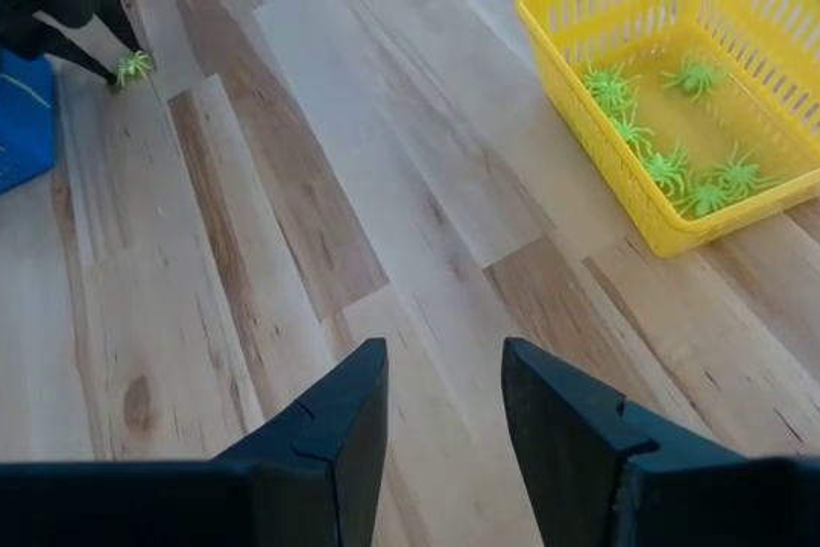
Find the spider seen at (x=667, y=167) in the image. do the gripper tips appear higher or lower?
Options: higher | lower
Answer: lower
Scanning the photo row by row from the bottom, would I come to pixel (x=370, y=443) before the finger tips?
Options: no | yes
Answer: yes
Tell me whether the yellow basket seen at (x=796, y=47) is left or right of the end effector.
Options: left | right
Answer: right
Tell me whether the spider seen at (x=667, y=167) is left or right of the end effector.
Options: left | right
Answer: right
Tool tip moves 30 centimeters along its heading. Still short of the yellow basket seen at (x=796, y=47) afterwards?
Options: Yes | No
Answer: No
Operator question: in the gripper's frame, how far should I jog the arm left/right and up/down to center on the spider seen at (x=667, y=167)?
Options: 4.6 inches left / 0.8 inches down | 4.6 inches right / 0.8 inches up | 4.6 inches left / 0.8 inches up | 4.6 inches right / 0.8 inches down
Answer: 4.6 inches right / 0.8 inches up
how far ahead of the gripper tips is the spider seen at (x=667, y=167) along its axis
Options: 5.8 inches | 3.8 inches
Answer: 5.8 inches
